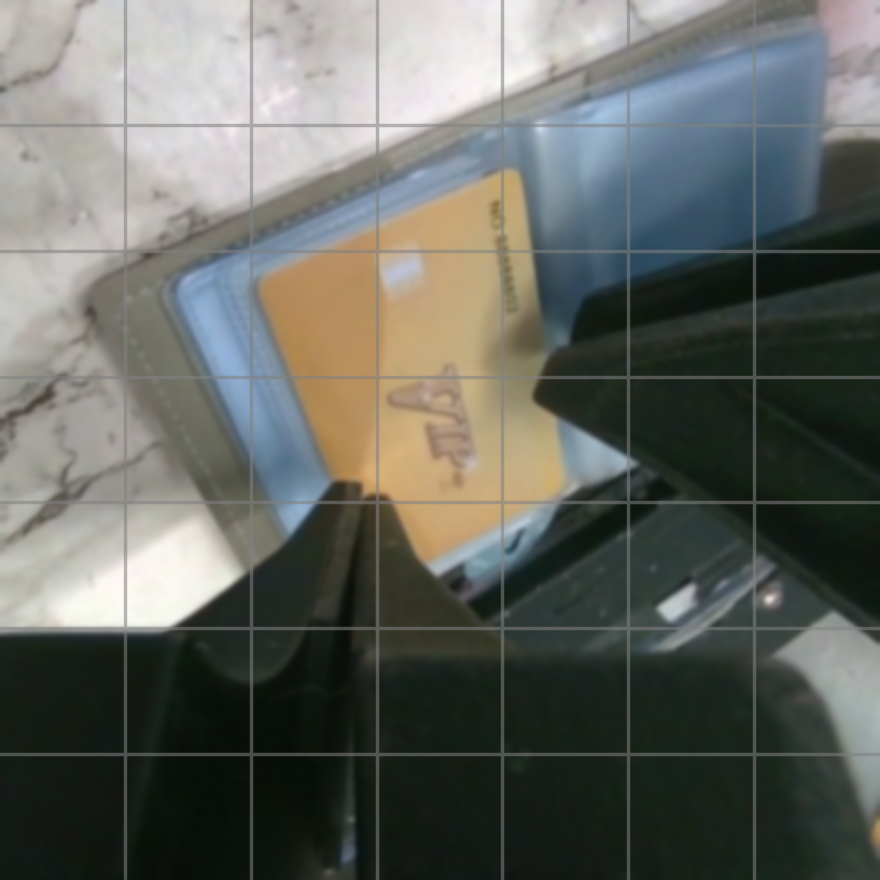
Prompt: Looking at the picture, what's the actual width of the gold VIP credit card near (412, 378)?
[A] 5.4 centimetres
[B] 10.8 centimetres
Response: [A]

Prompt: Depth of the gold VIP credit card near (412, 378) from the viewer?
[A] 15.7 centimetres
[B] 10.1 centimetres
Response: [A]

